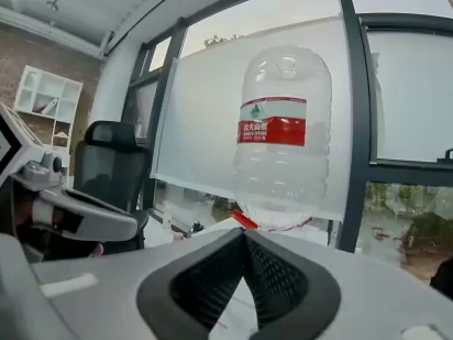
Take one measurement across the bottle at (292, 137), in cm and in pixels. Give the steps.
Real span ~ 20.3 cm
Opposite edges: (237, 135), (329, 139)
Span in pixels = sqrt((329 - 237)**2 + (139 - 135)**2) = 92 px
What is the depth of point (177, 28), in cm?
152.9
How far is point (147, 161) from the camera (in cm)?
94.9
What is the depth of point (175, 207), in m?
1.374
